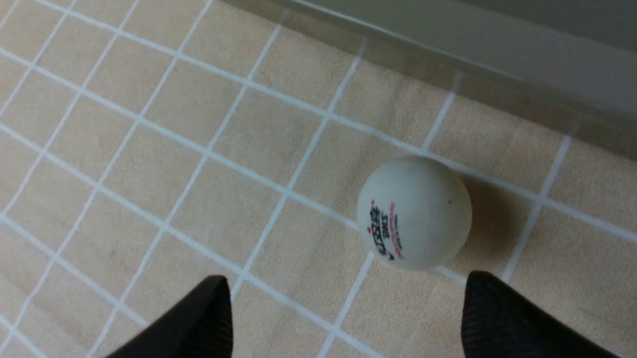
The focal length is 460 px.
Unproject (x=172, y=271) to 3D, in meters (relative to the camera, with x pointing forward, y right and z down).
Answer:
(0.211, -0.066, 0.042)

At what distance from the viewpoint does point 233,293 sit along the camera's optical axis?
19.8 centimetres

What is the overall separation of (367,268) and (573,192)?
8.2 centimetres

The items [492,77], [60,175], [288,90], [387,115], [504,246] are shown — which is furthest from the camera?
[60,175]

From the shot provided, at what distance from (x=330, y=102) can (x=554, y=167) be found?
0.098m

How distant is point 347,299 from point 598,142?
10.8cm

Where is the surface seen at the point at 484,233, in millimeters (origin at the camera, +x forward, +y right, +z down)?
(174, 63, 21)

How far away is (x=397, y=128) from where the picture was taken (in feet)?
0.654

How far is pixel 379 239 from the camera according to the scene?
15.3 centimetres

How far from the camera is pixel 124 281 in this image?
0.217 meters

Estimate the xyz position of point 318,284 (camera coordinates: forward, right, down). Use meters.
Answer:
(0.187, 0.000, 0.043)

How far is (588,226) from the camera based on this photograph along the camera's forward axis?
16.4 centimetres

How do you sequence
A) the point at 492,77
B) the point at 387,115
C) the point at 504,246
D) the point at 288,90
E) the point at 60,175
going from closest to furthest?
1. the point at 492,77
2. the point at 504,246
3. the point at 387,115
4. the point at 288,90
5. the point at 60,175

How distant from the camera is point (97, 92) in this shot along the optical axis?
263 mm

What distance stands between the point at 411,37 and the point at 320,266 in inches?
4.25

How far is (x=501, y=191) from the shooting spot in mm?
177

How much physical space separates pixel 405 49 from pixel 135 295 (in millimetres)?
167

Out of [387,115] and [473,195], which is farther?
[387,115]

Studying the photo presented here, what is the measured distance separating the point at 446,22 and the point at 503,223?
94 millimetres

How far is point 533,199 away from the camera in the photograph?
0.173m

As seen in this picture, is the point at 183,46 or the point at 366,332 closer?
the point at 366,332

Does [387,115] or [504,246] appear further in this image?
[387,115]

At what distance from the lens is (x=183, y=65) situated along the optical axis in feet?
0.819
